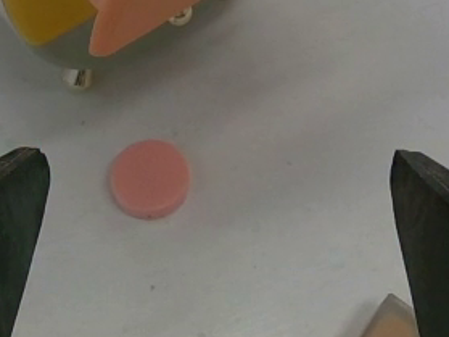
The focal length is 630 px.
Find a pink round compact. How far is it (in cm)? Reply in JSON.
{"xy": [148, 176], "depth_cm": 44.1}
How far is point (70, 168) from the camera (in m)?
0.458
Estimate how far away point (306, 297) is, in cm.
41.5
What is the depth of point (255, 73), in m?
0.514
